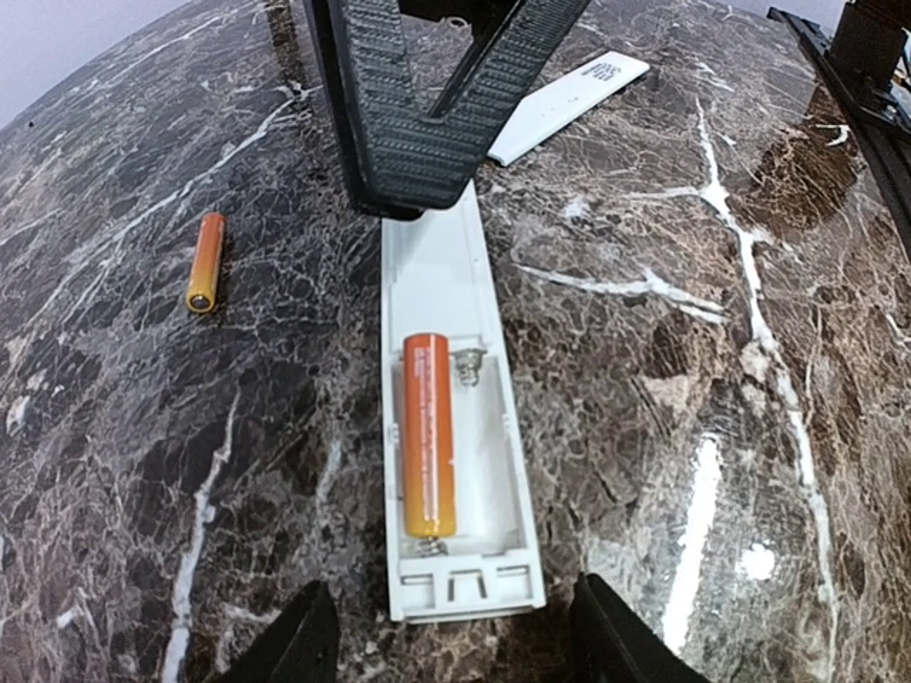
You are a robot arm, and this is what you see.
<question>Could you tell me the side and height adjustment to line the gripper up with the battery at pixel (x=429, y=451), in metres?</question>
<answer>left: 0.005 m and up: 0.028 m</answer>
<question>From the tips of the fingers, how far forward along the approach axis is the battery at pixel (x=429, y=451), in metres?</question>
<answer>0.017 m</answer>
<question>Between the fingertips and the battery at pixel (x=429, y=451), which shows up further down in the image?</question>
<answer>the fingertips</answer>
